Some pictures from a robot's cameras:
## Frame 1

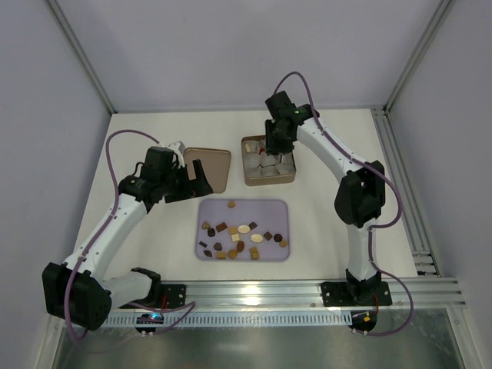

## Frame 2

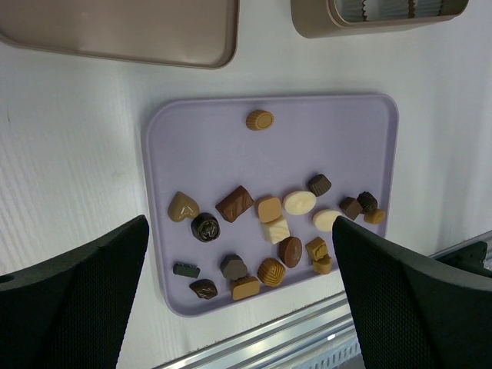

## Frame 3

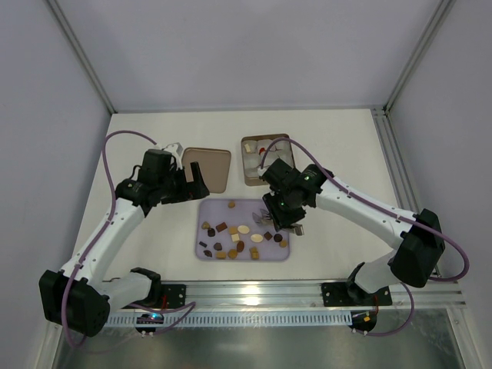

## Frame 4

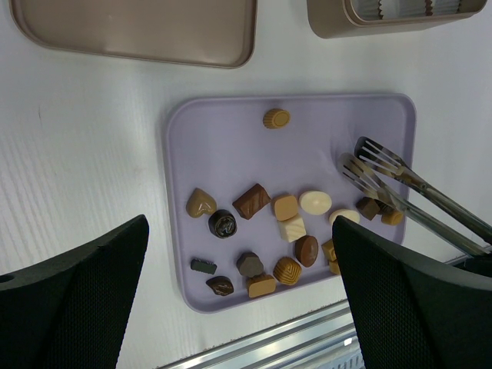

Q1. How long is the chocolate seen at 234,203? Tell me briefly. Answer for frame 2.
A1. Best guess, 0.035 m.

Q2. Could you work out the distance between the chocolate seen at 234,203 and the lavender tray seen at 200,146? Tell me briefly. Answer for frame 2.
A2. Close to 0.065 m.

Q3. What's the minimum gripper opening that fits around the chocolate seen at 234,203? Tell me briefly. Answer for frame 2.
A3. Close to 0.023 m.

